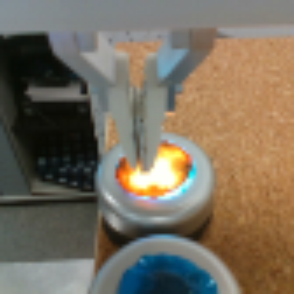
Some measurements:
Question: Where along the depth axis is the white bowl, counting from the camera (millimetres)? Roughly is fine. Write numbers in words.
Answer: One hundred sixty-two millimetres

